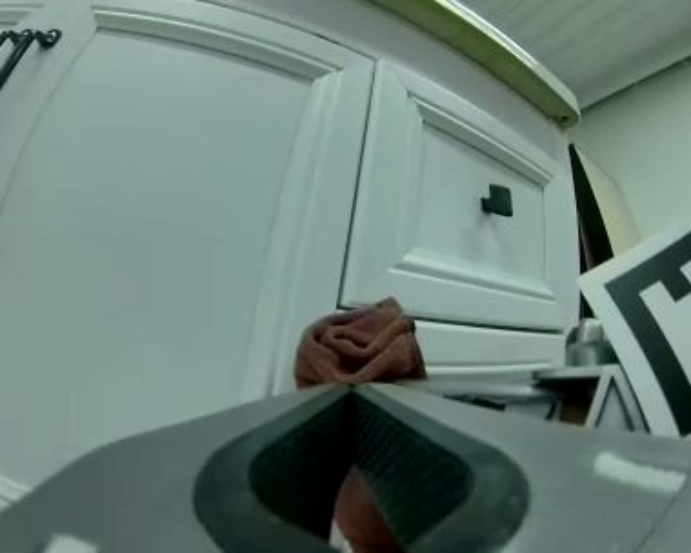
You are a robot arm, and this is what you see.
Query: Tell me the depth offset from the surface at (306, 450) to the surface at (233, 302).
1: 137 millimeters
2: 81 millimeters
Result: 2
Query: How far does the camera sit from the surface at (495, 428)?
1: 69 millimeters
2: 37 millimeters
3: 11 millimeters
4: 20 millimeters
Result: 1
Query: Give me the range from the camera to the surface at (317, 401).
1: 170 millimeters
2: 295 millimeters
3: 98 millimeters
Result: 3
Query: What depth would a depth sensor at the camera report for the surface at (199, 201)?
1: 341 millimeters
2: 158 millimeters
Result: 2
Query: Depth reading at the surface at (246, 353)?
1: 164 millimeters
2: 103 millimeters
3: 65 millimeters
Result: 1
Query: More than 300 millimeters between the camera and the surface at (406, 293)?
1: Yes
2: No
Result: 2
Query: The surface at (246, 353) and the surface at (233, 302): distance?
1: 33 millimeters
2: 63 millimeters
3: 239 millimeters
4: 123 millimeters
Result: 1
